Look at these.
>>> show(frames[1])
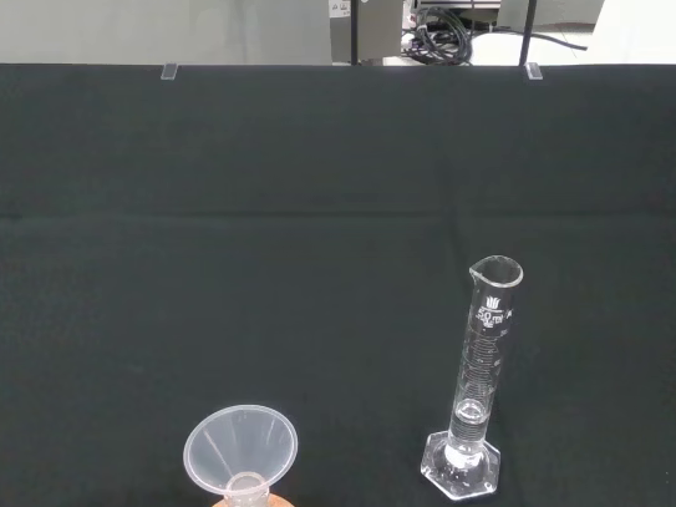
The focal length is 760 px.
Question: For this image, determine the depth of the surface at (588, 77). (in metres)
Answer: 1.040m.

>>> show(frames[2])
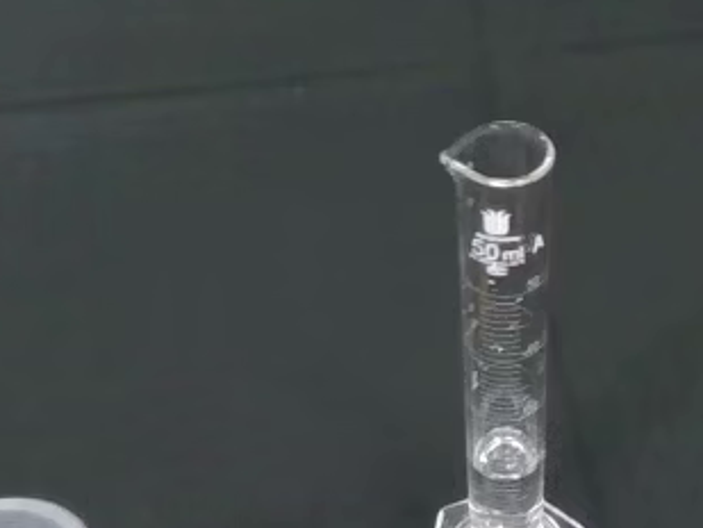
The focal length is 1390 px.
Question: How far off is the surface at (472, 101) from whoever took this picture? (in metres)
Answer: 0.711m.

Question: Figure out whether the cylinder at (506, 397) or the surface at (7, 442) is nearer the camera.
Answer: The cylinder at (506, 397).

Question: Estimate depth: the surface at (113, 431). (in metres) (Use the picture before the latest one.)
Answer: 0.593m.

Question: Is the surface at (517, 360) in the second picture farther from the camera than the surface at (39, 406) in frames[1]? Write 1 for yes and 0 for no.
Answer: 0

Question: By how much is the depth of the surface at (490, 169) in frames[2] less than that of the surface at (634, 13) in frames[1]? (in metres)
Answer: 1.206m.

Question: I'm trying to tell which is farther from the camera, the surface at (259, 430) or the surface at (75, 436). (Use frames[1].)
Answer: The surface at (75, 436).

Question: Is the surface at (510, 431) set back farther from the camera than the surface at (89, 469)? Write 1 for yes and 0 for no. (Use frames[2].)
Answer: 0

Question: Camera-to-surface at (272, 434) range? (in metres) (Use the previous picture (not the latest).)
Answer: 0.449m.

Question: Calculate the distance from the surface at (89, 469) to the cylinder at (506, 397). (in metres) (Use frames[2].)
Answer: 0.198m.

